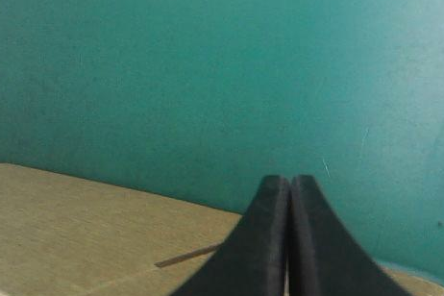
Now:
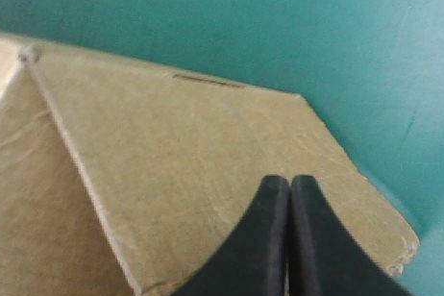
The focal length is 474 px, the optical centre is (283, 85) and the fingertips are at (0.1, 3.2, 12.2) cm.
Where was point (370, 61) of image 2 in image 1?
[337, 178]
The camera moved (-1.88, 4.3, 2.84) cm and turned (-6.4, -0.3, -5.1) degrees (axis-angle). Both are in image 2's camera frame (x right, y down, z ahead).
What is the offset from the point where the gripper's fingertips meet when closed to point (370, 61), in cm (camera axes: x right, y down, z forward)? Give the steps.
Match in image 1: (337, 178)
Lens distortion: small
Without the rotation = (337, 178) rotated by (6.4, 0.3, 5.1) degrees = (333, 129)
Shift in y = 129 − 61 = 68 px
Pixels from centre = 129 − 85 = 44 px
Depth = (focal length × move down − pixels from centre × move ahead) ÷ shift = (474 × 4.3 − 44 × 2.84) ÷ 68 = (2038.2 − 124.96) ÷ 68 = 1913.24 ÷ 68 = 28.1 cm
Right of the camera = (x − centre x) × depth ÷ focal length = (370 − 283) × 28.1 ÷ 474 = 5.2 cm
Down from the camera = (y − centre y) × depth ÷ focal length = (61 − 85) × 28.1 ÷ 474 = -1.4 cm
Offset = (right, down, depth) − fingertips = (5.2, -1.4, 28.1) − (0.1, 3.2, 12.2) = (5.1, -4.6, 15.9) cm
Would the fingertips close on that exact spot? no
